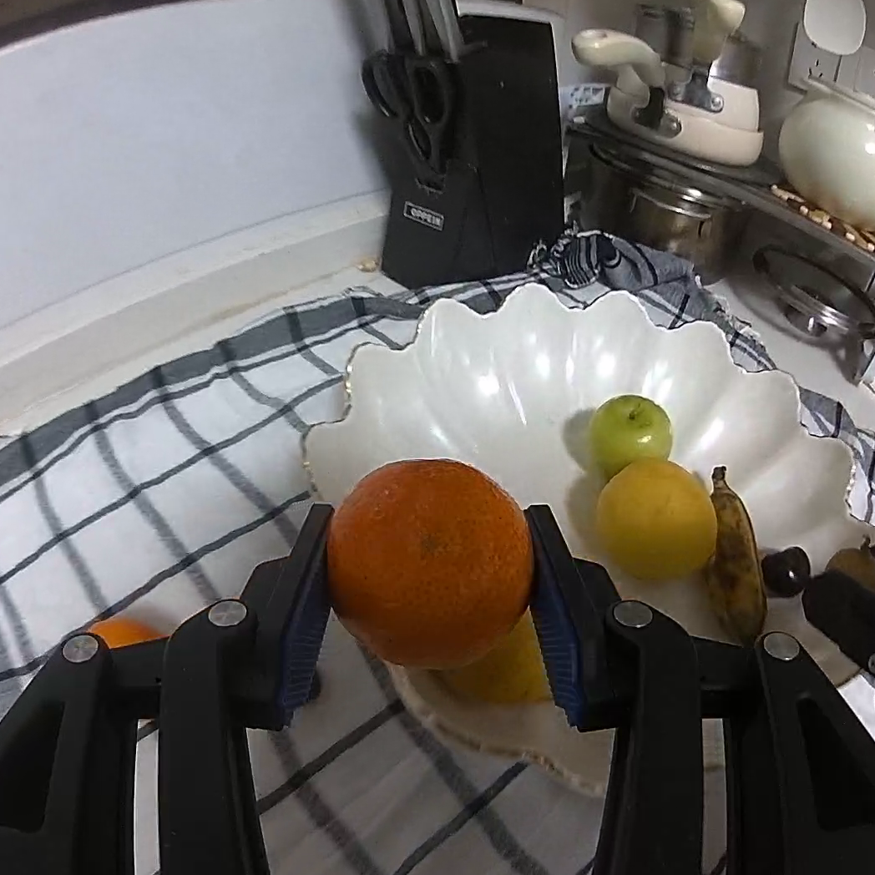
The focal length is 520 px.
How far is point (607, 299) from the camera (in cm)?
31.6
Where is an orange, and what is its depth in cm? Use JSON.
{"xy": [427, 544], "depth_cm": 9.1}
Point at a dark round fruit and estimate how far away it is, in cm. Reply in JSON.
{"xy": [785, 571], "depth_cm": 19.9}
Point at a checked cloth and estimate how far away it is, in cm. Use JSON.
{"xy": [144, 503], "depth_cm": 25.4}
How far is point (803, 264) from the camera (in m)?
0.485
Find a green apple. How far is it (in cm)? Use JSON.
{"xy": [632, 427], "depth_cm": 25.5}
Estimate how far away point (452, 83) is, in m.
0.291
